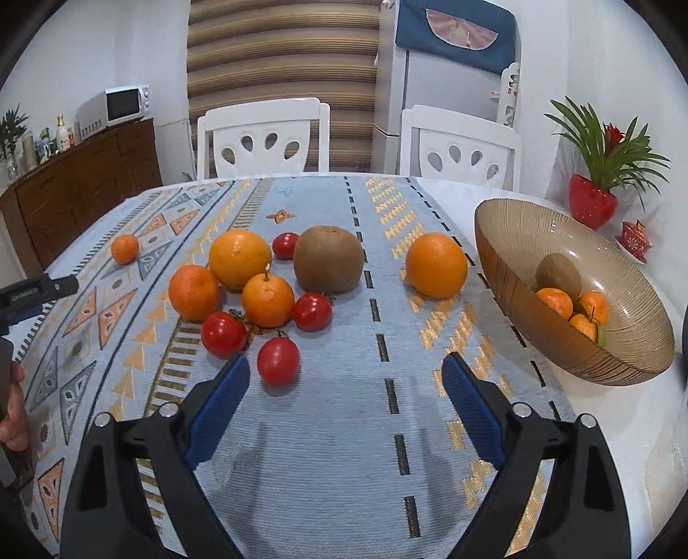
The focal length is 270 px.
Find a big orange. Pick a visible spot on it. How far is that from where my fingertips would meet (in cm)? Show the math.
Where the fingertips would meet: at (347, 358), depth ≈ 12.9 cm
Big orange: at (437, 265), depth ≈ 20.5 cm
Forward = object depth − fingertip depth = 20.5 − 12.9 = 7.6 cm
Right of the fingertips ≈ 7.3 cm
Down from the fingertips ≈ -5.2 cm
Straight-line distance = √(forward² + right² + down²) = √(7.6² + 7.3² + (-5.2)²) = 11.8 cm
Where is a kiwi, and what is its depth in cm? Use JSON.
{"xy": [329, 259], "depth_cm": 20.4}
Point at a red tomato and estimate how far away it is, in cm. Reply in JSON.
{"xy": [278, 360], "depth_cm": 15.0}
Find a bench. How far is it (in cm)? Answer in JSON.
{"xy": [336, 452], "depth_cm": 12.9}
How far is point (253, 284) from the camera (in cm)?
18.6
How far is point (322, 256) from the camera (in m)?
0.20
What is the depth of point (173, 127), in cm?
134.6
